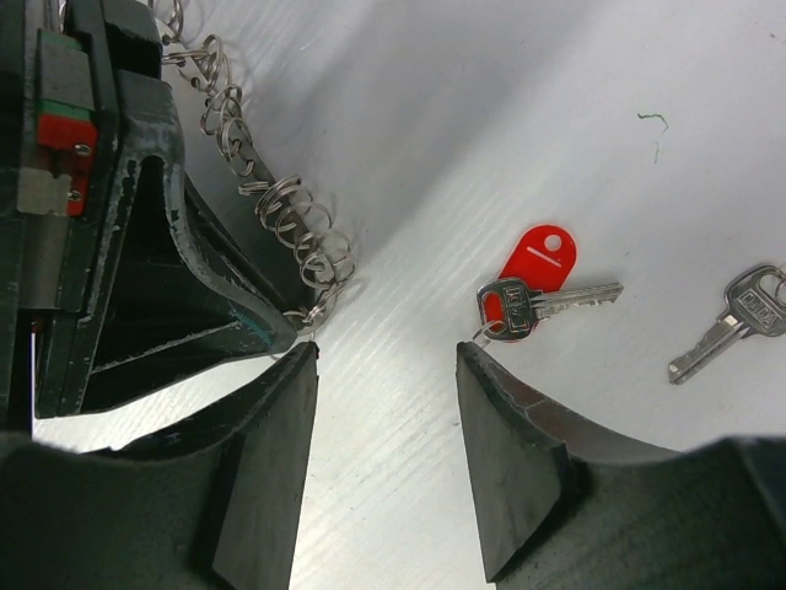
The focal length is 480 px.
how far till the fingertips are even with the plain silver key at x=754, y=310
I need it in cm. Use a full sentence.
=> Moving straight along its axis, the tool tip reaches the level of the plain silver key at x=754, y=310 after 2.1 centimeters.
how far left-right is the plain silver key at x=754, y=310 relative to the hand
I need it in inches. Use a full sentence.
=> The left/right gap between the gripper fingers and the plain silver key at x=754, y=310 measures 5.2 inches to the right.
